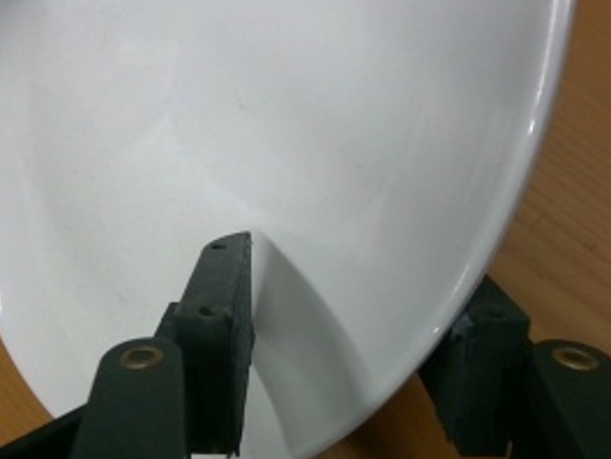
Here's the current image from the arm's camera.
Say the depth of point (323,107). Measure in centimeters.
roughly 9.2cm
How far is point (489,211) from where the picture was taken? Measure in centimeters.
roughly 7.0cm
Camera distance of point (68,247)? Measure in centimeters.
roughly 15.0cm
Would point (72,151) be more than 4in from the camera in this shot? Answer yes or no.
yes
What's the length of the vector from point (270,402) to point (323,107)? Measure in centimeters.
roughly 5.4cm
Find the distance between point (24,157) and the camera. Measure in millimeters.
roughly 166mm
